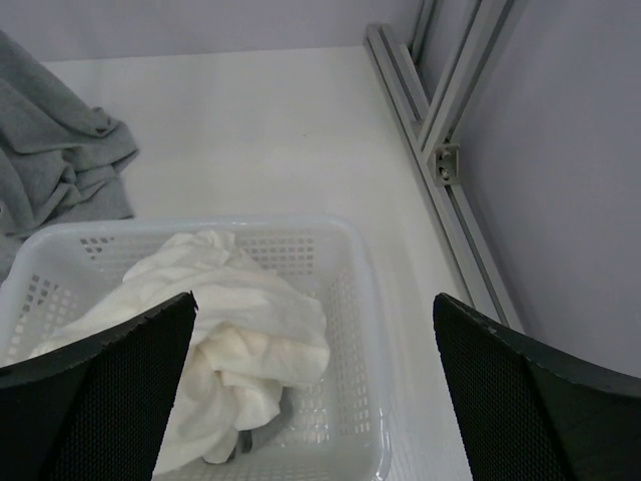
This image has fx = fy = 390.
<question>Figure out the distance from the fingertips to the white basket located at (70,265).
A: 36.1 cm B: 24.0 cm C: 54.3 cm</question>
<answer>A: 36.1 cm</answer>
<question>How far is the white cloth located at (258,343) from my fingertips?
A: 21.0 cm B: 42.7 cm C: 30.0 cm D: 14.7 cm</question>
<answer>A: 21.0 cm</answer>
